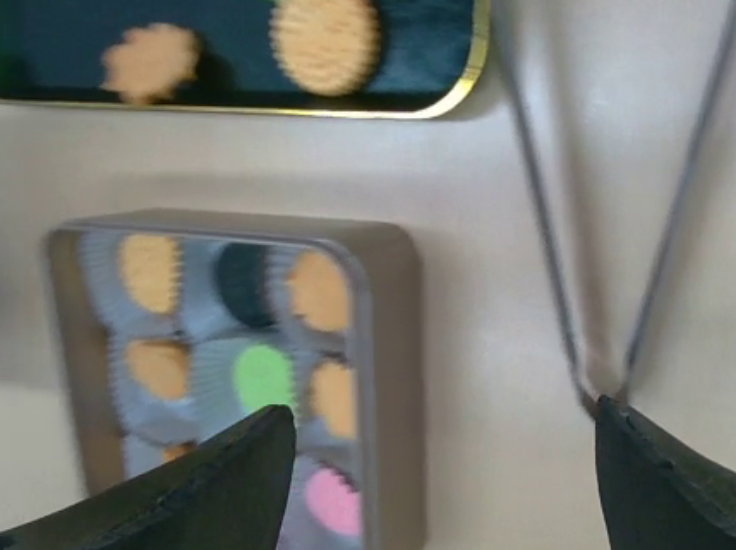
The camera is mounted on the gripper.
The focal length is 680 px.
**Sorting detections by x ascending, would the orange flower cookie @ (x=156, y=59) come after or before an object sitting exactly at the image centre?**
before

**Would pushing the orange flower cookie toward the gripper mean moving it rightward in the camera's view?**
yes

